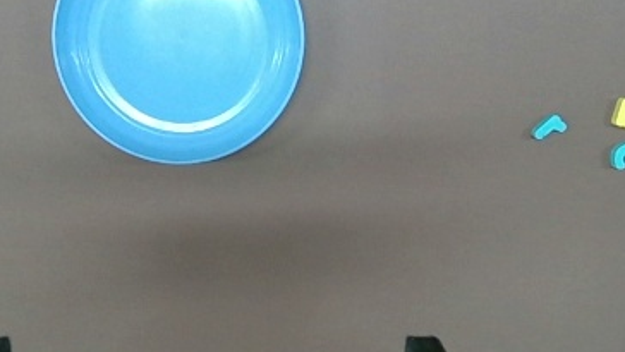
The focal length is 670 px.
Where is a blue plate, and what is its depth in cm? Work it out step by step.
Position in the image: (175, 19)
Endpoints: (54, 36), (303, 36)
Size in pixels = 303 − 54 = 249 px
True size ≈ 19.6 cm
Distance = focal length × true size ÷ size in pixels = 670 × 19.6 ÷ 249 = 52.7 cm
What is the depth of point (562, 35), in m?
0.55
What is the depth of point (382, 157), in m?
0.56
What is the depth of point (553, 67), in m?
0.55
